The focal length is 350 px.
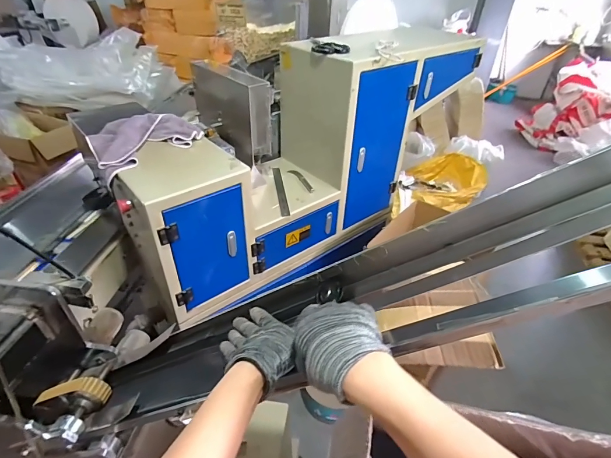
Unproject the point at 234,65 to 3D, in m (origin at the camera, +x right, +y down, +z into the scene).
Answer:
(-0.430, -0.989, 2.111)

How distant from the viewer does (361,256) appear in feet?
1.523

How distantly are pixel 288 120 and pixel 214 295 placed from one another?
71.9cm

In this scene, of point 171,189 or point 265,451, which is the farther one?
point 171,189

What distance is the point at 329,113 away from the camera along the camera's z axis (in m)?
1.167

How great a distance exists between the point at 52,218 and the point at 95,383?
1564 millimetres

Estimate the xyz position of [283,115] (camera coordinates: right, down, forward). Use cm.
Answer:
(-8.9, -44.3, 137.0)

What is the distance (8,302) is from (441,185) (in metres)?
1.666

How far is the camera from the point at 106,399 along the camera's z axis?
0.607 metres

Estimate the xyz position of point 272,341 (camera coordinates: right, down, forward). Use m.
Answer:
(-0.036, 0.122, 0.379)

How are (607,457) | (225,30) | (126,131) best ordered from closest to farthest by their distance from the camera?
(607,457) < (126,131) < (225,30)

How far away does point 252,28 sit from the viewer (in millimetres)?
2073

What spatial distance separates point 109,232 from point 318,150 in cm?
80.5

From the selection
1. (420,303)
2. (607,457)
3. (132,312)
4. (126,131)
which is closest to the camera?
(420,303)

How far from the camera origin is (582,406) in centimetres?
167.5

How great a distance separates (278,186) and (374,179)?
1.211 ft

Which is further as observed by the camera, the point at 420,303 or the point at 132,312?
the point at 132,312

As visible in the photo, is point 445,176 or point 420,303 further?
point 445,176

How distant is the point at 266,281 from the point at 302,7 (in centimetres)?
178.1

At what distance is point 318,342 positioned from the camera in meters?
0.316

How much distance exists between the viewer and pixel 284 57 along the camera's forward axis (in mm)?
1226

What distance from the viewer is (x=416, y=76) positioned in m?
1.206

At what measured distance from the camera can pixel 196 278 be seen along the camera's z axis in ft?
3.301
